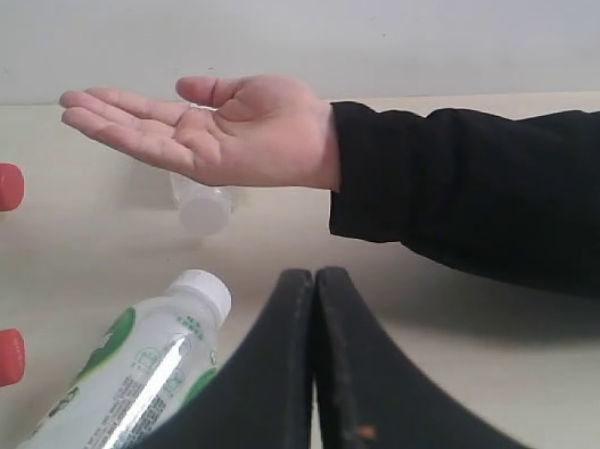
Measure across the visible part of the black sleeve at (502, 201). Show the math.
True size ≈ 9.6 cm
Edge pixels: (501, 280), (504, 119)
Size in the image = √((504 − 501)² + (280 − 119)²) = 161 px
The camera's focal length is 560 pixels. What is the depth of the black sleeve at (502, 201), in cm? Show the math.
Distance = focal length × true size ÷ size in the image = 560 × 9.6 ÷ 161 = 33.4 cm
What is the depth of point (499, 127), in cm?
33.1
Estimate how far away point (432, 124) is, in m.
0.335
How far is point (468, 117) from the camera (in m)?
0.334
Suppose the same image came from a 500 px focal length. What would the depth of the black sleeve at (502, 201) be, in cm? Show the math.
Distance = focal length × true size ÷ size in the image = 500 × 9.6 ÷ 161 = 29.8 cm
